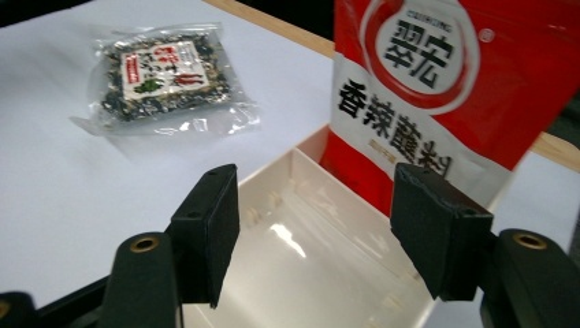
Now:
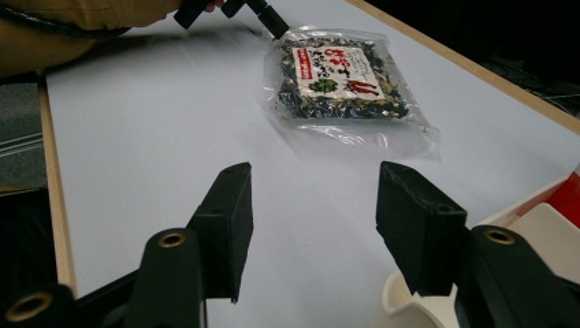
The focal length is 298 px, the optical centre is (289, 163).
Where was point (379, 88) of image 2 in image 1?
[205, 76]
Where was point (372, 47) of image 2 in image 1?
[204, 37]
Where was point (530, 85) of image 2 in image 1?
hidden
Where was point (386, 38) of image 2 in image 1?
[219, 26]
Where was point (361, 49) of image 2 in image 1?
[192, 42]
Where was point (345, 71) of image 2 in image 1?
[172, 67]
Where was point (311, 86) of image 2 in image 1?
[136, 89]
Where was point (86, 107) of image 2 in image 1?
out of view
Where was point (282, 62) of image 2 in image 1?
[109, 71]
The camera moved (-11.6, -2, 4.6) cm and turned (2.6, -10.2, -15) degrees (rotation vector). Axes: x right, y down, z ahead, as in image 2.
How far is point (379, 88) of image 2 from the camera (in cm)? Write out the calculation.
In image 1: (205, 76)
Lens distortion: small
Corrected for the turn = (205, 76) rotated by (-2.6, 10.2, 15) degrees = (283, 81)
Parallax in x = 283 - 379 = -96 px
Pixels from centre = 283 - 289 = -6 px
Depth = (focal length * move right - pixels from centre * move ahead) / parallax = (298 * (-11.6) - (-6) * 4.6) / (-96) = (-3456.8 - (-27.6)) / (-96) = -3429.2 / (-96) = 35.7 cm
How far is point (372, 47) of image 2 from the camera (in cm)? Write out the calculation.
In image 1: (204, 37)
Lens distortion: small
Corrected for the turn = (204, 37) rotated by (-2.6, 10.2, 15) degrees = (291, 45)
Parallax in x = 291 - 372 = -81 px
Pixels from centre = 291 - 289 = 2 px
Depth = (focal length * move right - pixels from centre * move ahead) / parallax = (298 * (-11.6) - 2 * 4.6) / (-81) = (-3456.8 - 9.2) / (-81) = -3466 / (-81) = 42.8 cm
